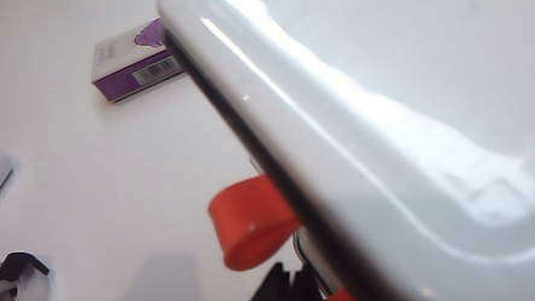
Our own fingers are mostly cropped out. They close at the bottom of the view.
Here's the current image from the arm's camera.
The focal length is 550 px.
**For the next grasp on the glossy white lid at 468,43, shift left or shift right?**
Right.

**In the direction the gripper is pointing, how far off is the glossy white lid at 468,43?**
Approximately 0.023 m.

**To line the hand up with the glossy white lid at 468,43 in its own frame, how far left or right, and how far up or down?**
Right by 0.030 m and up by 0.036 m.

